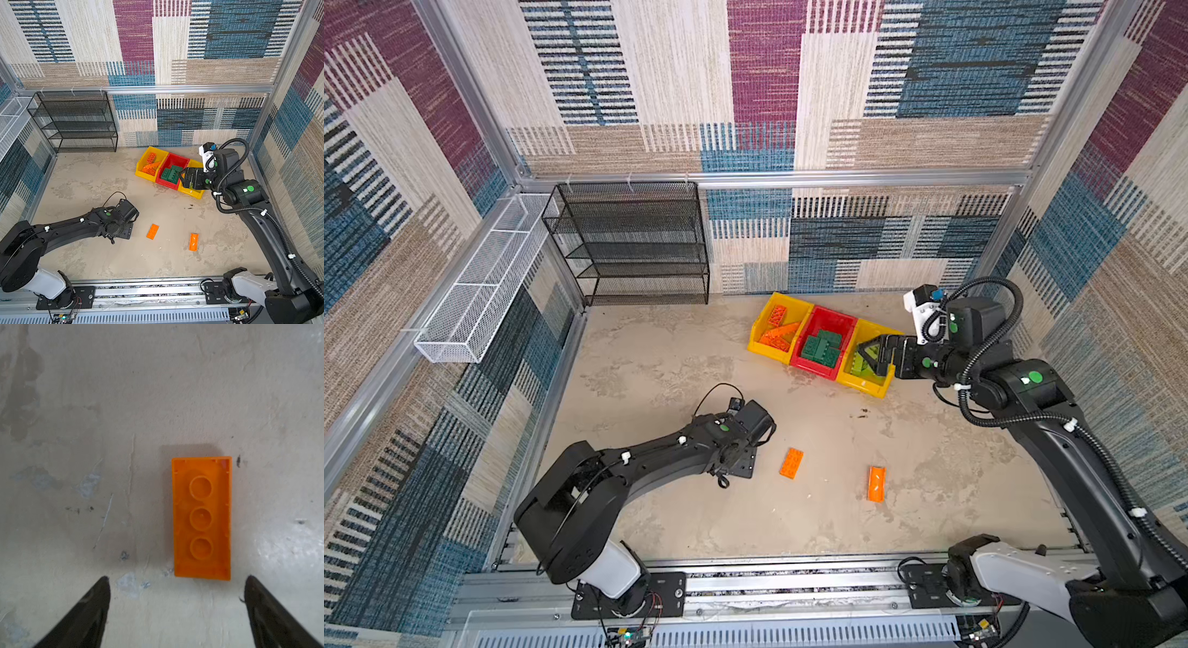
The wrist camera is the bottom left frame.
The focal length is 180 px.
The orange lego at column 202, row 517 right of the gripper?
yes
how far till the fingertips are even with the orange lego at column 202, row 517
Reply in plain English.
The forward distance from the fingertips along the gripper's pointing direction to the orange lego at column 202, row 517 is 19 mm.
